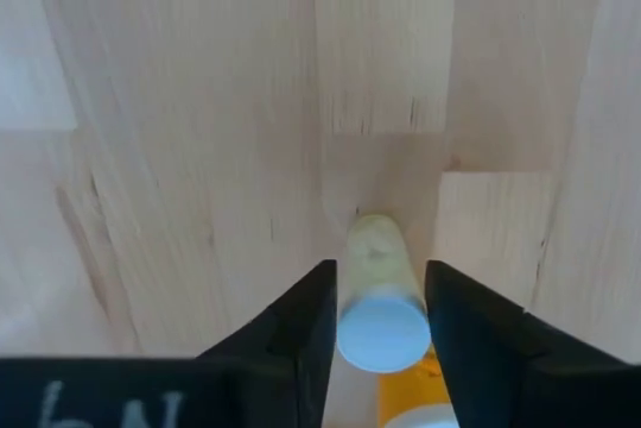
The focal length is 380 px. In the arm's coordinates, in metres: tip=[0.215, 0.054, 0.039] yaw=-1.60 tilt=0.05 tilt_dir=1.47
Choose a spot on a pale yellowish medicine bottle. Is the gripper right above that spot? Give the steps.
Pale yellowish medicine bottle: at (376, 255)
Spot straight below the gripper: (382, 274)
Offset right in the image ≈ -0.002 m
Offset up in the image ≈ 0.000 m
Image right, in the arm's axes = (cos(yaw), sin(yaw)) = (cos(-1.60), sin(-1.60)) = (-0.029, -1.000)
Image up, in the arm's axes = (-sin(yaw), cos(yaw)) = (1.000, -0.029)
Move = offset right · image right + offset up · image up = -0.002 · (-0.029, -1.000) + 0.000 · (1.000, -0.029) = (0.000, 0.002) m
New position = tip + move = (0.215, 0.054) + (0.000, 0.002) = (0.215, 0.056) m
Distance to move = √(0.000² + 0.002²) = 0.002 m
Lined up (within 0.02 m)? 0.002 < 0.02, so yes
